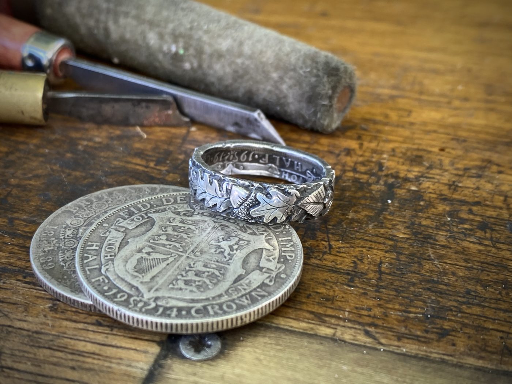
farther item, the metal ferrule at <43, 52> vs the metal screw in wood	metal ferrule
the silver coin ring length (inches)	1
